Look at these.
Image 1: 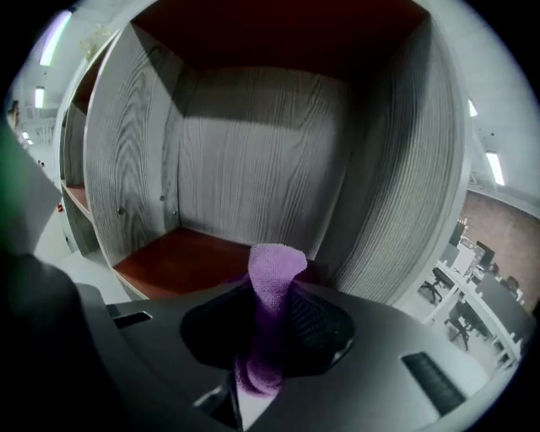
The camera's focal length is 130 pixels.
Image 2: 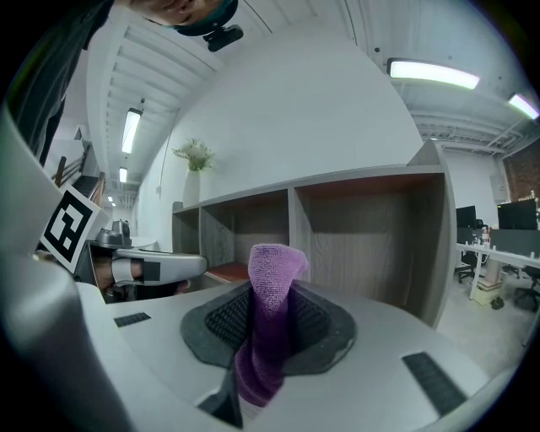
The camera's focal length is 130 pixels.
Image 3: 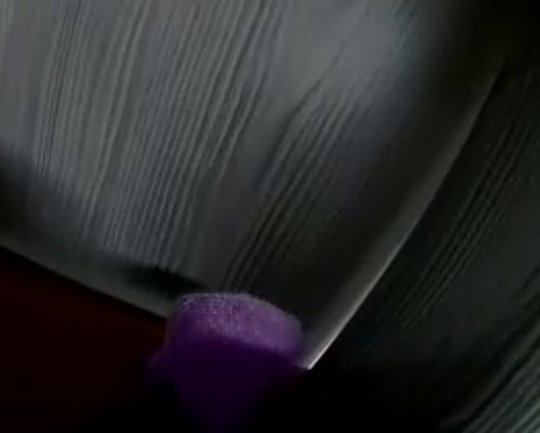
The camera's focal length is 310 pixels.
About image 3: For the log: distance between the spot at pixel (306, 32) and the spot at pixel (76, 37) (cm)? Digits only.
9.0
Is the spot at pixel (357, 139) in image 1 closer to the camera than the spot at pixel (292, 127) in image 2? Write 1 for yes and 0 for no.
1
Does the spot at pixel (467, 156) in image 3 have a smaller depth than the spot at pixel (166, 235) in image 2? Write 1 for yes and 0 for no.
1
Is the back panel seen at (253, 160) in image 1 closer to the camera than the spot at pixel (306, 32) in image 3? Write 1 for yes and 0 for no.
0
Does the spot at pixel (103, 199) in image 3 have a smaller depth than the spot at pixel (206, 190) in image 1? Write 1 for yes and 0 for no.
1
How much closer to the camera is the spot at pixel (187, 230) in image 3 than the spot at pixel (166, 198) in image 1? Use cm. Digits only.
2.8
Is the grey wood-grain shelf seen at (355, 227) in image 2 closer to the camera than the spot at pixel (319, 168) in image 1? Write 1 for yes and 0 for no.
0
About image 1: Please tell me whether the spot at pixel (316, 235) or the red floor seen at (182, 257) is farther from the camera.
spot at pixel (316, 235)
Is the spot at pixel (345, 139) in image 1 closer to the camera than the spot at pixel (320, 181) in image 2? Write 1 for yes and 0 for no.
1
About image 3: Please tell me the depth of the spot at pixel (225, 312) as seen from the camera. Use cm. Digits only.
9.2
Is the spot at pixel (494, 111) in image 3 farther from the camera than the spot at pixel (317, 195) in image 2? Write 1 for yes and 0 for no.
0
